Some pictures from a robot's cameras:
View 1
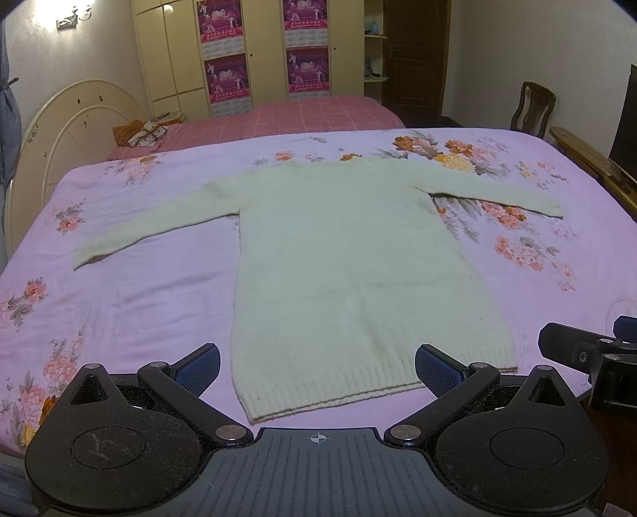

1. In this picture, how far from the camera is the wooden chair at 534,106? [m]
1.844 m.
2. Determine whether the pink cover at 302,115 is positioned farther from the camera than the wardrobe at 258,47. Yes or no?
No.
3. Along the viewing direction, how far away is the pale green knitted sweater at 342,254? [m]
0.490 m.
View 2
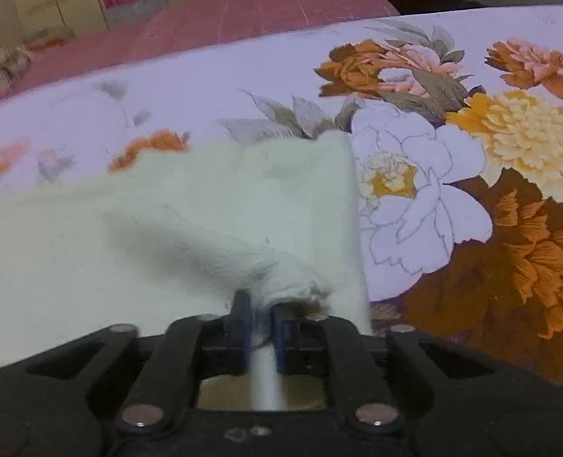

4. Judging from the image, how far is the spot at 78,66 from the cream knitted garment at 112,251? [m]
1.581 m.
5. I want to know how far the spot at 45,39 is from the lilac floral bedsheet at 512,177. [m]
2.661 m.
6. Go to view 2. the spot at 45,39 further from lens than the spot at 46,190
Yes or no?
Yes.
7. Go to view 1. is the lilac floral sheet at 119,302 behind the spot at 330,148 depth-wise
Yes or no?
No.
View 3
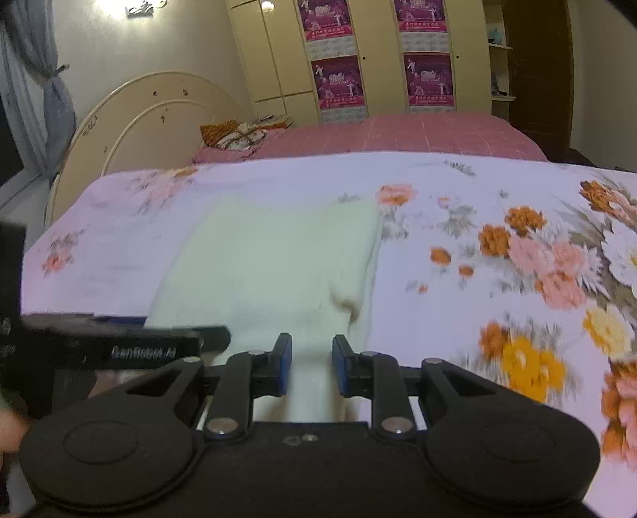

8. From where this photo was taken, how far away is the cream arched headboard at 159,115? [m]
1.351 m.
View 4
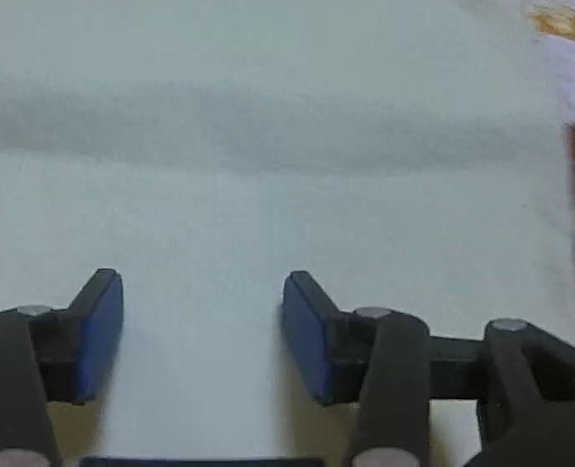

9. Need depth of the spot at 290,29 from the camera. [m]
0.242 m.
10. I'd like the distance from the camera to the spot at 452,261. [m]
0.177 m.
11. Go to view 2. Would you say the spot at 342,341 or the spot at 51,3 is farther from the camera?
The spot at 51,3.
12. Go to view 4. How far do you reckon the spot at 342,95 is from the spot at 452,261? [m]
0.071 m.
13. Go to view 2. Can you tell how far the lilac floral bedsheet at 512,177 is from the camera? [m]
0.211 m.
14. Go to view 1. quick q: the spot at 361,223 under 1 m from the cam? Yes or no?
Yes.
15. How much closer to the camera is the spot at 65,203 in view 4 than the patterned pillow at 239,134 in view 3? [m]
1.596 m.
